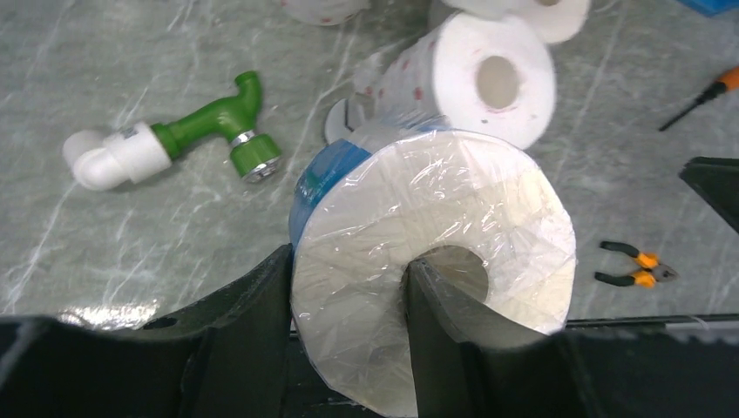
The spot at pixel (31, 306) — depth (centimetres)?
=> 28.3 centimetres
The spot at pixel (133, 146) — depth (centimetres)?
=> 26.0 centimetres
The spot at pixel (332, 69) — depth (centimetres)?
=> 35.0 centimetres
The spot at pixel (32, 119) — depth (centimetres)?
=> 27.7 centimetres
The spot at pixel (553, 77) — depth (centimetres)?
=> 29.2 centimetres
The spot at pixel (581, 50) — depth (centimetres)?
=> 45.2 centimetres
